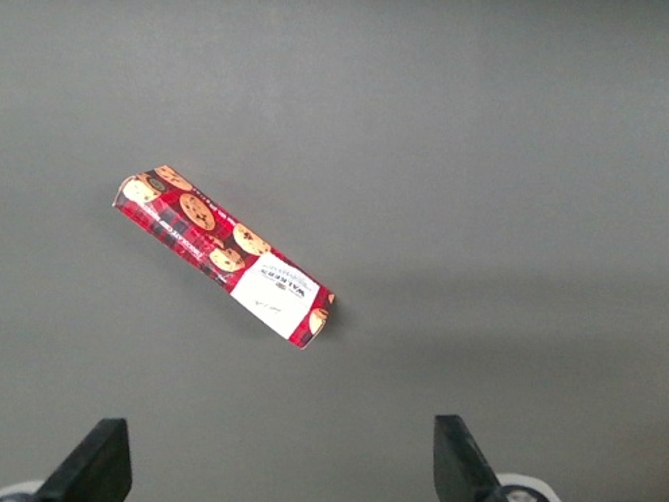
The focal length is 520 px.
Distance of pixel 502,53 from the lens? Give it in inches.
It's about 20.9 inches away.
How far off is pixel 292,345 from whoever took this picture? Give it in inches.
Its depth is about 23.4 inches.
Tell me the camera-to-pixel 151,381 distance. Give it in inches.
Depth: 23.4 inches.
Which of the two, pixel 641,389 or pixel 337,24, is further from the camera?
I think pixel 641,389.
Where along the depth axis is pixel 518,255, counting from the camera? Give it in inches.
22.7 inches, roughly.
